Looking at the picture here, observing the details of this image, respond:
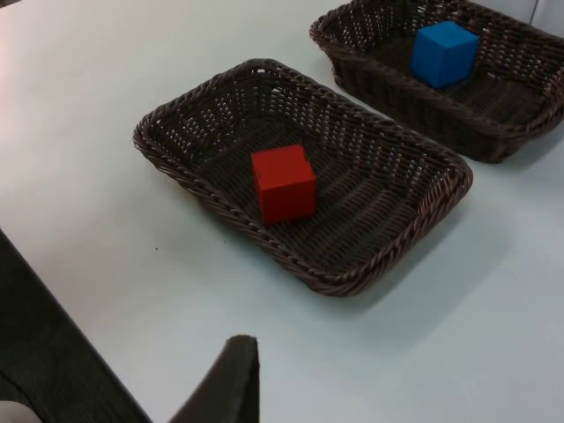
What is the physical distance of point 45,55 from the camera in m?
0.739

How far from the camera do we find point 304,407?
40.0 cm

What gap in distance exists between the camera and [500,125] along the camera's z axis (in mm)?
505

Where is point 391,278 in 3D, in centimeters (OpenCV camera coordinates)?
(9.8, 4.6, 47.6)

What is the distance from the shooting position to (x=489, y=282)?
0.470m

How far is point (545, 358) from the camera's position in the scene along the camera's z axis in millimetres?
421

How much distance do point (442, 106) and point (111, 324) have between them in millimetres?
371

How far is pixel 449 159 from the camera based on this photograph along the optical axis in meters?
0.480

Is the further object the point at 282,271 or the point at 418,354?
the point at 282,271

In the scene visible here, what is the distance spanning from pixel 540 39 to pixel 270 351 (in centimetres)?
46.6

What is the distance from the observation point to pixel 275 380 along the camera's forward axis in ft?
1.361

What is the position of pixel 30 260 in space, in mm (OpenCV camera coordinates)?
(-232, 31, 502)

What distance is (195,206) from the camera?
542 mm

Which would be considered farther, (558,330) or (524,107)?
(524,107)

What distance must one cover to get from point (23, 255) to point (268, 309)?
0.239m

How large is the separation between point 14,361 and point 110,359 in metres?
0.996

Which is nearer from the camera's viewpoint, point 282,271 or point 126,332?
point 126,332

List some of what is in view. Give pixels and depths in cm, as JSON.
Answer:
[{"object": "blue cube", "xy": [444, 53], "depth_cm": 59.5}, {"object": "dark floor", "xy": [53, 353], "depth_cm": 128.2}, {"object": "red cube", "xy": [282, 183], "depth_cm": 47.3}]
